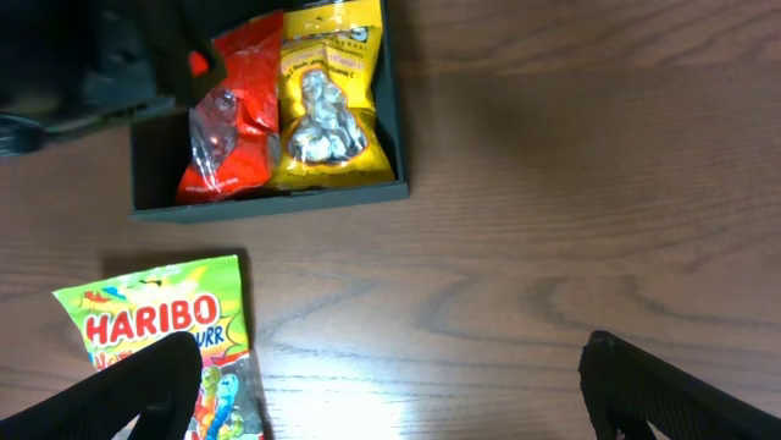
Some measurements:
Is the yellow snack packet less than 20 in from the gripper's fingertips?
Yes
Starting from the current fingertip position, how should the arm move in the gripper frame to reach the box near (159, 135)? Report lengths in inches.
7.3 to the left / 0.0 up / 9.5 forward
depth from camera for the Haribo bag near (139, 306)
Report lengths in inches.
12.5
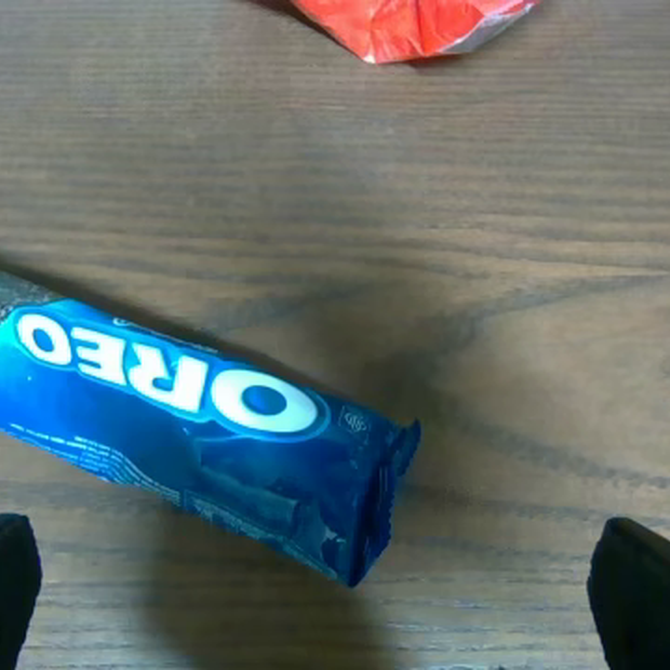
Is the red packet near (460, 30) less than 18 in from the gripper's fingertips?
Yes
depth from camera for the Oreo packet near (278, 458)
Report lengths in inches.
6.2
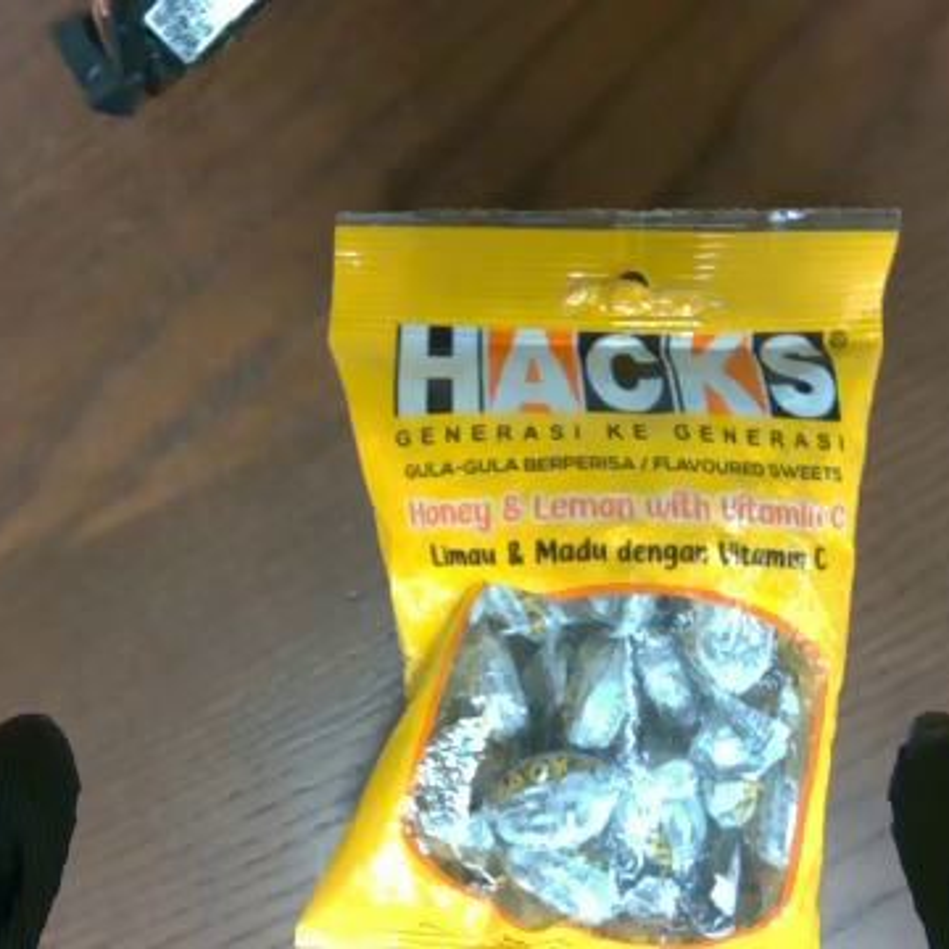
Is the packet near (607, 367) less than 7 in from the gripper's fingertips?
Yes
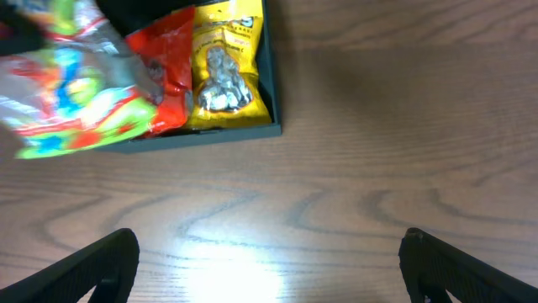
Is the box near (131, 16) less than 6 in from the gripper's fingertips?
No
